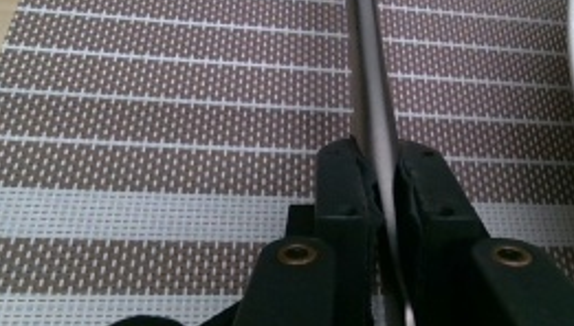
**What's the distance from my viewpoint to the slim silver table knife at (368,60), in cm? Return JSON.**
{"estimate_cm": 9.9}

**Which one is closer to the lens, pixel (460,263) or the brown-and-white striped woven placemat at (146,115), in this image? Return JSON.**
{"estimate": "pixel (460,263)"}

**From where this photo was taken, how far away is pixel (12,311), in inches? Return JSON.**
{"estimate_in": 3.9}

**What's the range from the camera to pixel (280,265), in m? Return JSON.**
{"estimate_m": 0.068}

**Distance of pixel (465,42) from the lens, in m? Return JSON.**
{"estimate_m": 0.138}

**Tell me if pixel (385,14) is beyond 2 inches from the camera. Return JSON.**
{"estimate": true}

